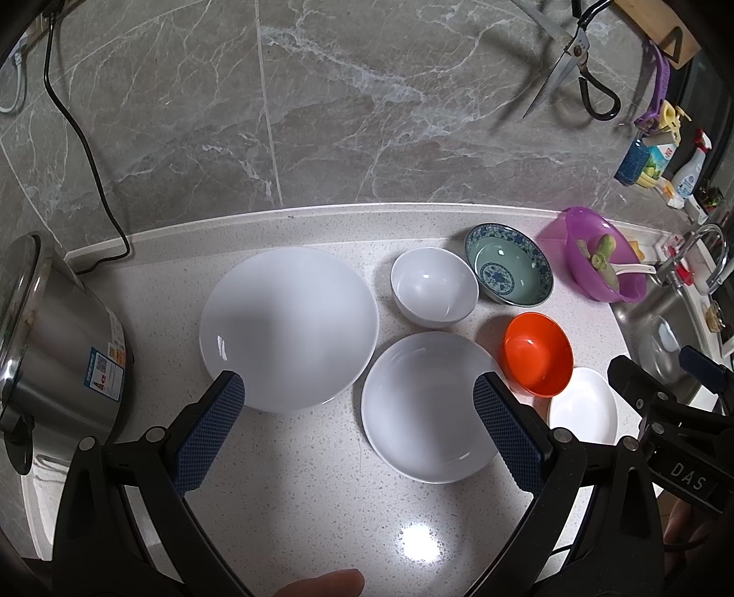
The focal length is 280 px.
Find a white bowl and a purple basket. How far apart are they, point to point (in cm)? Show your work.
White bowl: pixel (434, 287), depth ≈ 37.3 cm
Purple basket: pixel (585, 224), depth ≈ 39.2 cm
Gap in the image plane ≈ 35.6 cm
Depth gap = 39.2 - 37.3 = 1.9 cm
Distance = sqrt(gap in the image plane^2 + depth gap^2) = sqrt(35.6^2 + 1.9^2) = 35.7 cm
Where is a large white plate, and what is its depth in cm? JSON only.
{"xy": [291, 320], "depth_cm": 34.1}
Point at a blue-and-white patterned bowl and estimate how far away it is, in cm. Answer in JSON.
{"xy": [510, 268], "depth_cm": 38.7}
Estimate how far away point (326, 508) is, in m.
0.227
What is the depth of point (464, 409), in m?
0.285
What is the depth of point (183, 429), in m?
0.067
